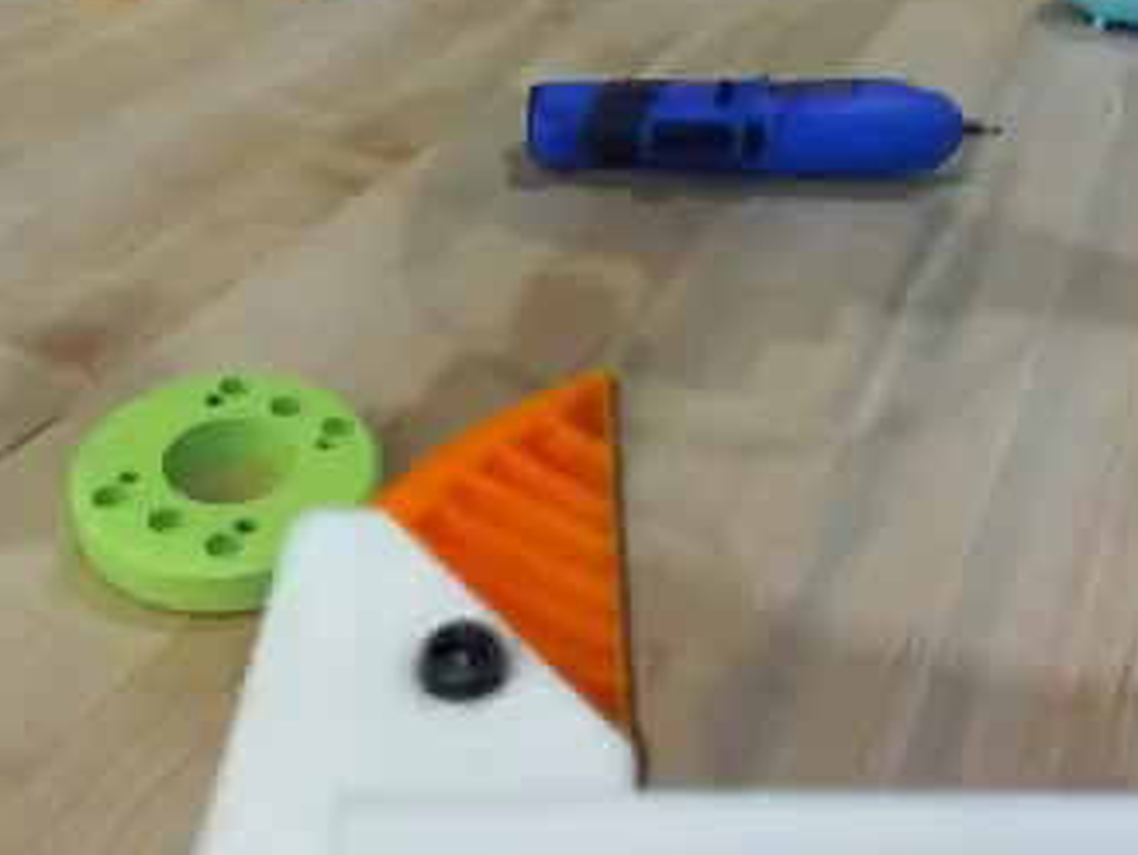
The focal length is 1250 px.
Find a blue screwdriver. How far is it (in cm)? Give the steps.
Pixel: (850, 129)
Edge pixels: (762, 81), (762, 174)
Apparent span = 174 − 81 = 93 px
Actual span ≈ 4.1 cm
Distance from the camera = focal length × actual span / apparent span = 1250 × 4.1 / 93 = 55.1 cm
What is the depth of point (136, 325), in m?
0.446
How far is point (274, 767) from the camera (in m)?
0.123
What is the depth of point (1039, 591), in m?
0.395
